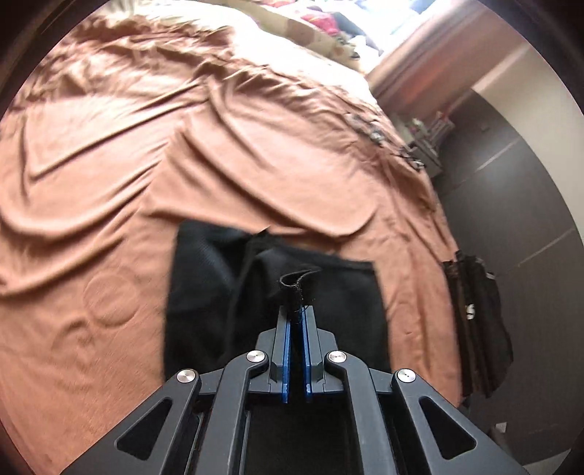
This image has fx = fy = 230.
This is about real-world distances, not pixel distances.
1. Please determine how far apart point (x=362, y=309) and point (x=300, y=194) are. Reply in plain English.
Approximately 18.0 cm.
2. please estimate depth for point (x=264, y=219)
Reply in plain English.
Around 26.0 cm.
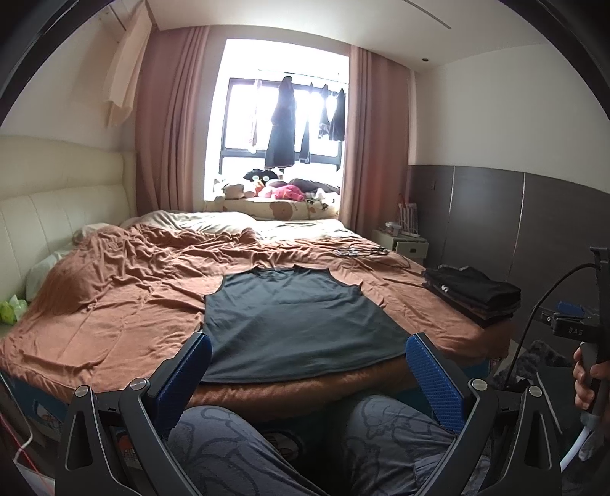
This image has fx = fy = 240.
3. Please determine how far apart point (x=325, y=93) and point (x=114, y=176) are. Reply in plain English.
Approximately 217.2 cm.
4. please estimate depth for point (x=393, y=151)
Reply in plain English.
Around 197.7 cm.
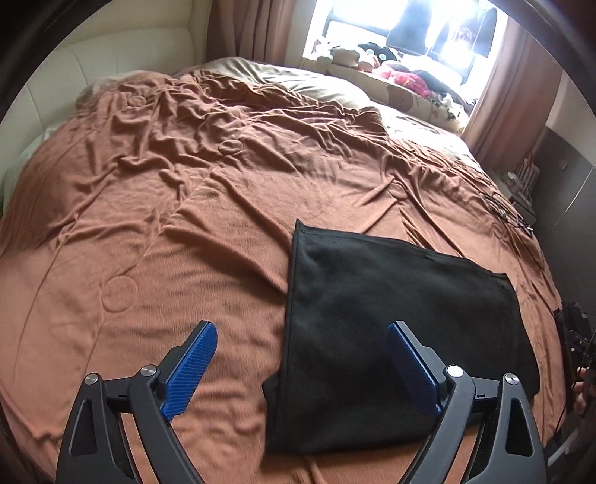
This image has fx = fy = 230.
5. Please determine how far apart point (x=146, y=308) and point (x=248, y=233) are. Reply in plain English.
Approximately 16.4 cm.
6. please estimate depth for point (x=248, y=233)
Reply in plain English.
Around 30.4 cm.
